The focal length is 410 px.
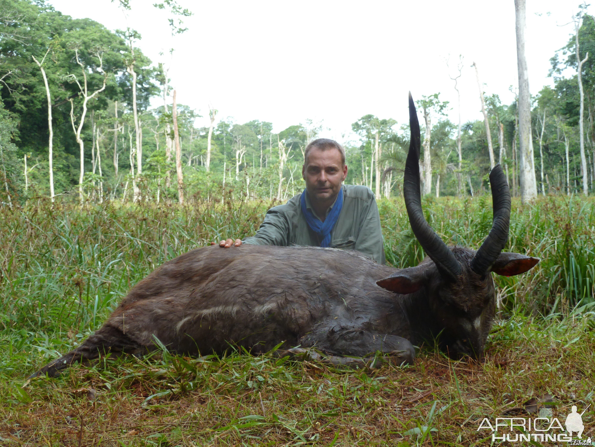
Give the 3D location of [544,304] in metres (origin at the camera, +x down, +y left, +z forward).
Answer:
(0.87, -2.67, 4.40)

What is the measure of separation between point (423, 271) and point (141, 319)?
2.07 metres

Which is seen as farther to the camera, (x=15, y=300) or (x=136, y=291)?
(x=15, y=300)

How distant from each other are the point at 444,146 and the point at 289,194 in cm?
3099

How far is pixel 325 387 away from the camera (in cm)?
244

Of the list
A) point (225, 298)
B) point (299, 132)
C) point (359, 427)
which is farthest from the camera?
point (299, 132)

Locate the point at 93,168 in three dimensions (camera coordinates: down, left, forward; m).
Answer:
(-5.81, 21.51, 43.00)

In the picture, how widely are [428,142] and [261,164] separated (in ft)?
138

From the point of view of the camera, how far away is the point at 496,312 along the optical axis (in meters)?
4.10

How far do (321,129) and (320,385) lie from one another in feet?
247

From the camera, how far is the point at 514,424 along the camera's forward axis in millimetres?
1998

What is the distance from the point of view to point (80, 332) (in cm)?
363

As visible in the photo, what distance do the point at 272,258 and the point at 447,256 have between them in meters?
1.30

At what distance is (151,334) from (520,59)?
60.9 feet

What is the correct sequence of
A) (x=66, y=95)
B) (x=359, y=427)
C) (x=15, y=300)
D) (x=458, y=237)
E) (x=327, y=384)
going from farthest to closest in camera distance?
(x=66, y=95)
(x=458, y=237)
(x=15, y=300)
(x=327, y=384)
(x=359, y=427)

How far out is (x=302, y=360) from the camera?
2.76 meters

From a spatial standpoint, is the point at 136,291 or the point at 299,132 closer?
the point at 136,291

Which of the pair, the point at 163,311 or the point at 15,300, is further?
the point at 15,300

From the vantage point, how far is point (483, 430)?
1974 millimetres

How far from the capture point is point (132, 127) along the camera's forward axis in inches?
2223

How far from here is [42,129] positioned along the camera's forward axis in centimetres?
3653

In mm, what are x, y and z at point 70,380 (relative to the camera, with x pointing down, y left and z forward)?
(1014, 1471, 2641)

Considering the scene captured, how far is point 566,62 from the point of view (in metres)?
45.5
